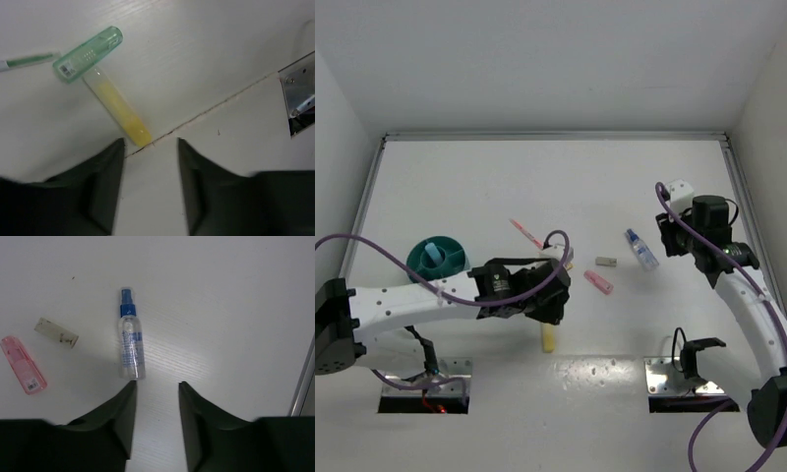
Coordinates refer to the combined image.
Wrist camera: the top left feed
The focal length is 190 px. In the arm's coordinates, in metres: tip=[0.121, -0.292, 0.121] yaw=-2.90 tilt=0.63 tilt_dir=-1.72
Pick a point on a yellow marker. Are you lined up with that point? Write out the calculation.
Yellow marker: pixel (118, 110)
Spot straight below the gripper: (130, 108)
Gap right in the image ≈ -0.016 m
Gap up in the image ≈ -0.002 m
Image right, in the arm's axes = (cos(yaw), sin(yaw)) = (cos(-2.90), sin(-2.90)) = (-0.971, -0.239)
Image up, in the arm's axes = (-sin(yaw), cos(yaw)) = (0.239, -0.971)
Move = gap right × image right + gap up × image up = -0.016 × (-0.971, -0.239) + (-0.002) × (0.239, -0.971) = (0.015, 0.006) m
Goal = tip + move = (0.121, -0.292) + (0.015, 0.006) = (0.136, -0.286) m
Length of the move = √(0.015² + 0.006²) = 0.016 m
Lined up (within 0.02 m)? 0.016 < 0.02, so yes
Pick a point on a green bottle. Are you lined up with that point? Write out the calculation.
Green bottle: pixel (88, 54)
Spot straight below the gripper: (130, 108)
Gap right in the image ≈ -0.045 m
Gap up in the image ≈ 0.068 m
Image right, in the arm's axes = (cos(yaw), sin(yaw)) = (cos(-2.90), sin(-2.90)) = (-0.971, -0.239)
Image up, in the arm's axes = (-sin(yaw), cos(yaw)) = (0.239, -0.971)
Move = gap right × image right + gap up × image up = -0.045 × (-0.971, -0.239) + 0.068 × (0.239, -0.971) = (0.060, -0.055) m
Goal = tip + move = (0.121, -0.292) + (0.060, -0.055) = (0.181, -0.347) m
Length of the move = √(0.060² + (-0.055)²) = 0.081 m
Lined up (within 0.02 m)? 0.081 ≥ 0.02, so no
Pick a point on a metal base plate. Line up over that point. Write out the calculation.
Metal base plate: pixel (300, 95)
Spot straight below the gripper: (130, 108)
Gap right in the image ≈ 0.280 m
Gap up in the image ≈ 0.003 m
Image right, in the arm's axes = (cos(yaw), sin(yaw)) = (cos(-2.90), sin(-2.90)) = (-0.971, -0.239)
Image up, in the arm's axes = (-sin(yaw), cos(yaw)) = (0.239, -0.971)
Move = gap right × image right + gap up × image up = 0.280 × (-0.971, -0.239) + 0.003 × (0.239, -0.971) = (-0.271, -0.070) m
Goal = tip + move = (0.121, -0.292) + (-0.271, -0.070) = (-0.150, -0.362) m
Length of the move = √((-0.271)² + (-0.070)²) = 0.280 m
Lined up before moving (within 0.02 m)? 0.280 ≥ 0.02, so no
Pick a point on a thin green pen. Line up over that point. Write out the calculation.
Thin green pen: pixel (24, 61)
Spot straight below the gripper: (130, 108)
Gap right in the image ≈ -0.113 m
Gap up in the image ≈ 0.060 m
Image right, in the arm's axes = (cos(yaw), sin(yaw)) = (cos(-2.90), sin(-2.90)) = (-0.971, -0.239)
Image up, in the arm's axes = (-sin(yaw), cos(yaw)) = (0.239, -0.971)
Move = gap right × image right + gap up × image up = -0.113 × (-0.971, -0.239) + 0.060 × (0.239, -0.971) = (0.124, -0.031) m
Goal = tip + move = (0.121, -0.292) + (0.124, -0.031) = (0.245, -0.323) m
Length of the move = √(0.124² + (-0.031)²) = 0.128 m
Lined up before moving (within 0.02 m)? 0.128 ≥ 0.02, so no
